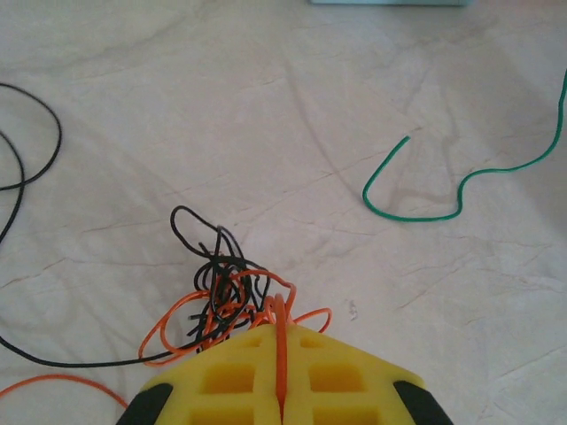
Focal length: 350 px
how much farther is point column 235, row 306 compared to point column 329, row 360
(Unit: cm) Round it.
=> approximately 10 cm
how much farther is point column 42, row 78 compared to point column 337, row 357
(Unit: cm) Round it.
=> approximately 13 cm
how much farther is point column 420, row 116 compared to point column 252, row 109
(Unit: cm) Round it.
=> approximately 4 cm
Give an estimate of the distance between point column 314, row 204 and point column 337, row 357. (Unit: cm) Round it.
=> approximately 16 cm
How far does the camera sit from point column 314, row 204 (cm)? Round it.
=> approximately 23 cm
